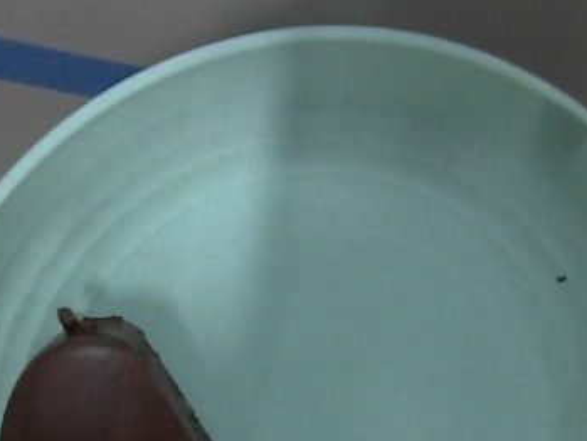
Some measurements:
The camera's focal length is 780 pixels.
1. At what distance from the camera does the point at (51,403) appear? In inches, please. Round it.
6 inches
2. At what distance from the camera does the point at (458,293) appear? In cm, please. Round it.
20 centimeters
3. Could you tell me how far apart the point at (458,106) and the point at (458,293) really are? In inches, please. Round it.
2 inches
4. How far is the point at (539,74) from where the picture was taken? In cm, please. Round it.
21 centimeters
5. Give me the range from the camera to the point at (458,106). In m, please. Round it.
0.19 meters
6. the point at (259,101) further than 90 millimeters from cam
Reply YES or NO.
YES
